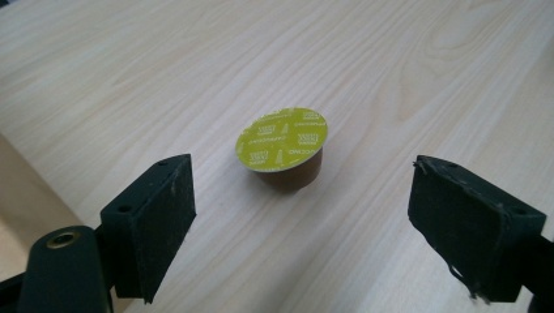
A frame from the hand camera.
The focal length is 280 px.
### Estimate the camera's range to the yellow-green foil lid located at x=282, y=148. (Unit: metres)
0.155 metres.

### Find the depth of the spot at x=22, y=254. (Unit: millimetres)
80 millimetres.

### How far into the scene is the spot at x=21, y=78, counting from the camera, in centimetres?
23.2 centimetres.

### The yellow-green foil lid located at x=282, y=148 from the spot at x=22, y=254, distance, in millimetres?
111 millimetres.

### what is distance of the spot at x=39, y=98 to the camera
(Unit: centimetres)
22.1 centimetres.

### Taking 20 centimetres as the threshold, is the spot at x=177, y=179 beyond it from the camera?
No.

